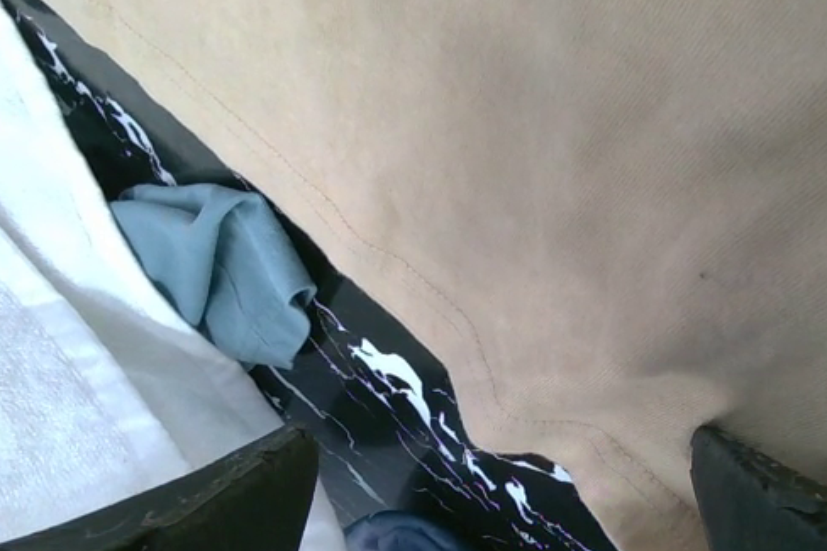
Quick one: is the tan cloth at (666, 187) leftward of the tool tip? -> No
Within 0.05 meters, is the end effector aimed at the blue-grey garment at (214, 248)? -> No
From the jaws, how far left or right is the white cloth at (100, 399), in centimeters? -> Left 16.3 centimeters
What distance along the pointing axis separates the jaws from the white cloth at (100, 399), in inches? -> 2.9 inches
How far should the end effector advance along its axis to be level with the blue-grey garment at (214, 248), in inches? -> 4.2 inches
